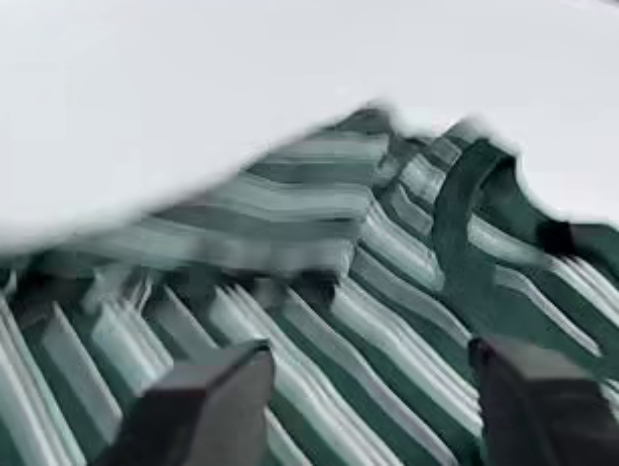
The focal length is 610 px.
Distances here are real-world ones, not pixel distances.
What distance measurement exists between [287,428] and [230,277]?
0.225ft

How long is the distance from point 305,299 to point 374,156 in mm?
94

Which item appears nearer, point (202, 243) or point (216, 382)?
point (216, 382)

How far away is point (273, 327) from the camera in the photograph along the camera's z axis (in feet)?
0.705

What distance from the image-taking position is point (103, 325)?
221mm

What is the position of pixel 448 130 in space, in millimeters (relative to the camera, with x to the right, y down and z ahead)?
(69, -51, 302)

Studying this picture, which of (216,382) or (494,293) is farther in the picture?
(494,293)

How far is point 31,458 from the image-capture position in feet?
0.604

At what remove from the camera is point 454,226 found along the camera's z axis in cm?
24.6

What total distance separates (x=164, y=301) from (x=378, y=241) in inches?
3.27

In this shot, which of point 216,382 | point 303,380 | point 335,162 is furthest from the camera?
point 335,162

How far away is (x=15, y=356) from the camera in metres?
0.214

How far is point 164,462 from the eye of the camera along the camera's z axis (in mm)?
68

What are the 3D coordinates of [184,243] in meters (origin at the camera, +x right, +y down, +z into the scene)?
(-0.048, 0.004, 0.249)

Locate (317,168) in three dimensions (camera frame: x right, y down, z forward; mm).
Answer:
(4, -29, 284)

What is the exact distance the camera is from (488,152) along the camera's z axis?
284 millimetres

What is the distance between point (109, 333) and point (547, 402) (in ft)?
0.582

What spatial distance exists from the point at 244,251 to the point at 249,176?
52 mm

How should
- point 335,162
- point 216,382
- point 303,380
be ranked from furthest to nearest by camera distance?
point 335,162 → point 303,380 → point 216,382

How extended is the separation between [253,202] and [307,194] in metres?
0.023

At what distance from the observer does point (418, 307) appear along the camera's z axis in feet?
0.704

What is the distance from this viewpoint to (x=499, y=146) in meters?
0.288
